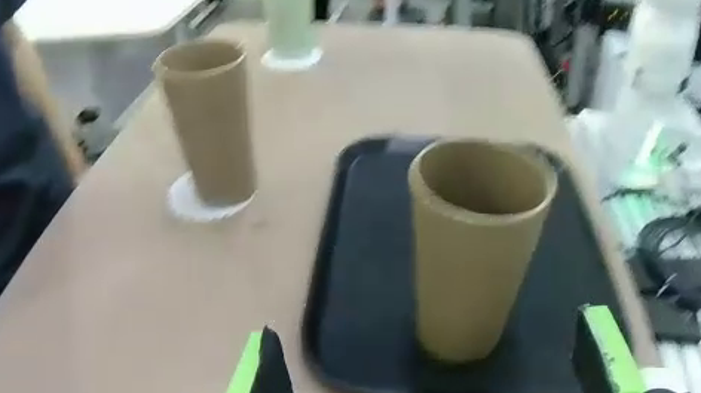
**Question:** If only the right half of the picture were kept, would the part of the coaster at x=187, y=206 be cropped out?
**Answer:** yes

**Question:** Would cropping away the left half of the photo leave the cup in it?
**Answer:** yes

**Question:** Does moving the cup to the image centre require increasing its x-coordinate?
**Answer:** no

